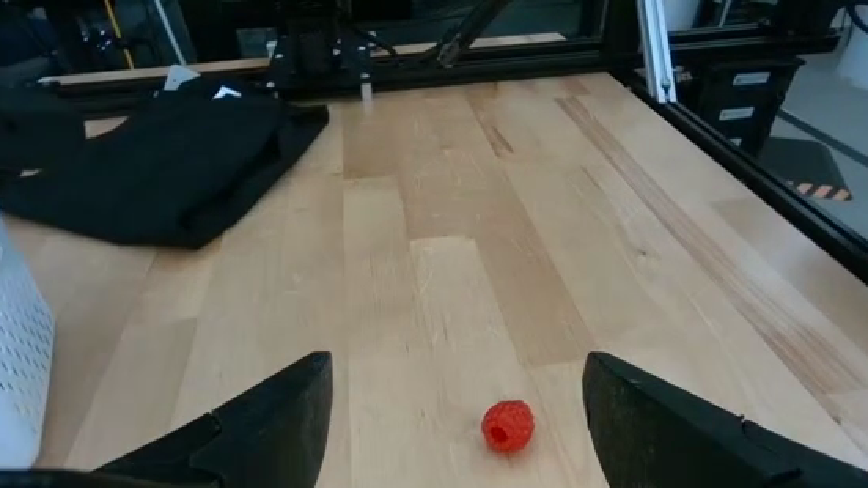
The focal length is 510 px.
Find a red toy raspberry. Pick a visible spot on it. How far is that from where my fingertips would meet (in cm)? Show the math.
Where the fingertips would meet: pixel (462, 377), depth: about 11.0 cm
Red toy raspberry: pixel (507, 425), depth: about 23.1 cm
Ahead = object depth - fingertip depth = 23.1 - 11.0 = 12.1 cm
Right of the fingertips: about 3.2 cm
Down from the fingertips: about 4.3 cm
Total distance = sqrt(ahead^2 + right^2 + down^2) = sqrt(12.1^2 + 3.2^2 + 4.3^2) = 13.2 cm
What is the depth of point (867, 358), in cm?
27.4
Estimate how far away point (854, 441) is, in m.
0.237
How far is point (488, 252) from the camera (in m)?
0.359
